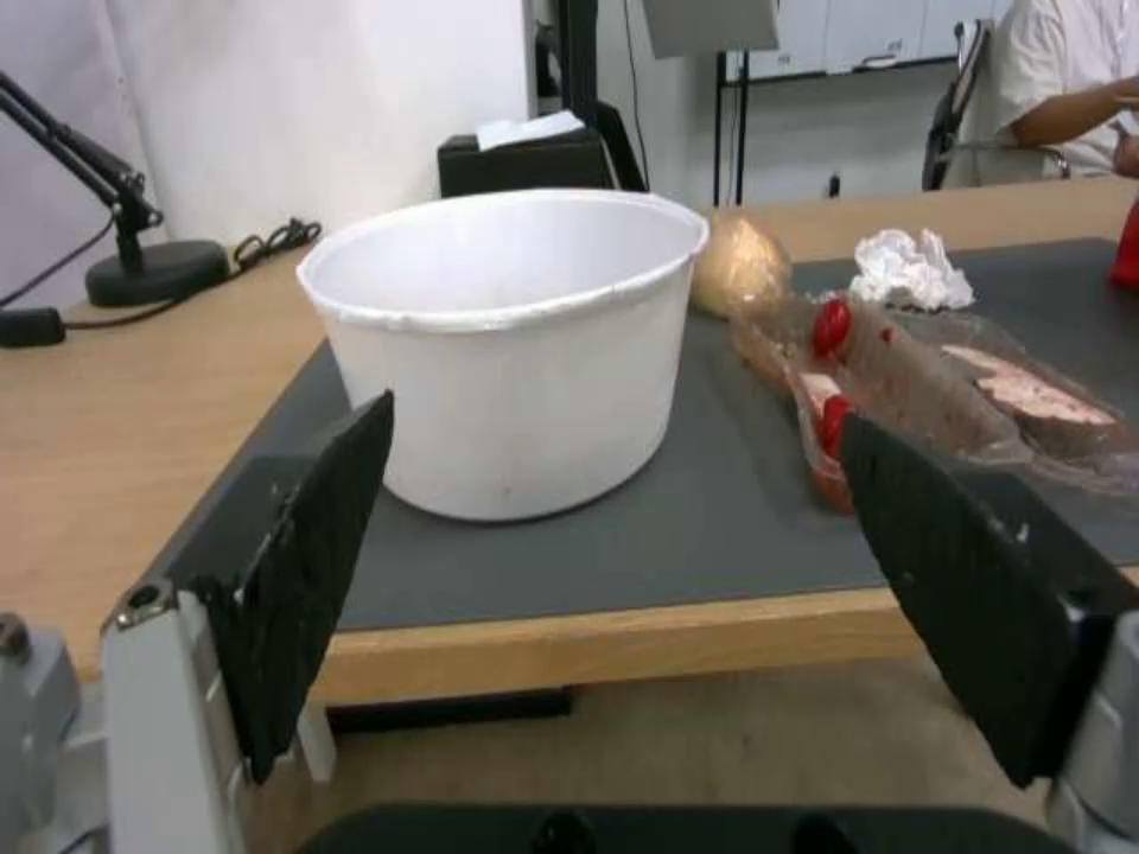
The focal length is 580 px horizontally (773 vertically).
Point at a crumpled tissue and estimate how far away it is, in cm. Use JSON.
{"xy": [911, 269], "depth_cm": 46.9}
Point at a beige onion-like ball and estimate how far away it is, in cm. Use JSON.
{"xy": [739, 263], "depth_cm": 45.9}
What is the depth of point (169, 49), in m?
0.757
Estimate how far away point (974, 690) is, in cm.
8.9
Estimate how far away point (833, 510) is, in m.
0.293
